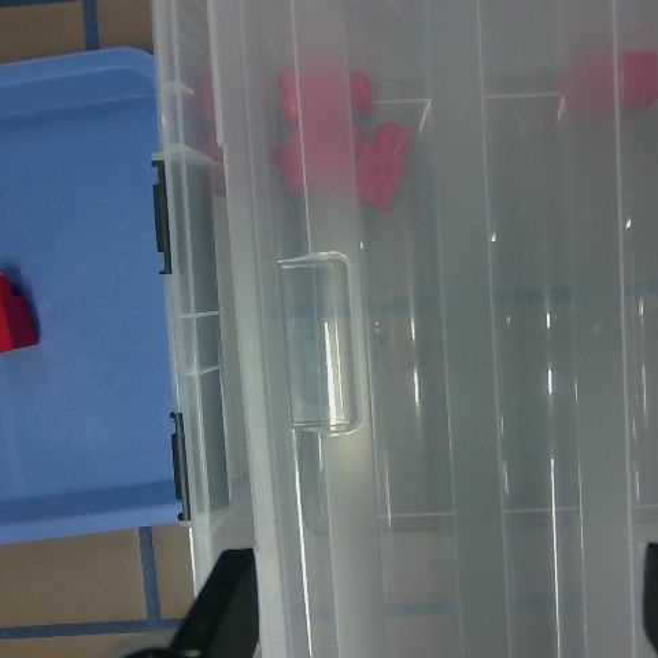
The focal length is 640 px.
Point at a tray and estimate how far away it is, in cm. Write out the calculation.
Pixel: (66, 427)
Opposite edges: (47, 58), (66, 534)
Size in pixels = sqrt((66 - 47)**2 + (534 - 58)**2) = 476 px
Physical size ~ 33.4 cm
Depth = focal length * physical size / size in pixels = 640 * 33.4 / 476 = 44.9 cm
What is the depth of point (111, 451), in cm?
47.9
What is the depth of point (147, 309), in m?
0.468
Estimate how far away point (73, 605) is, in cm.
49.2
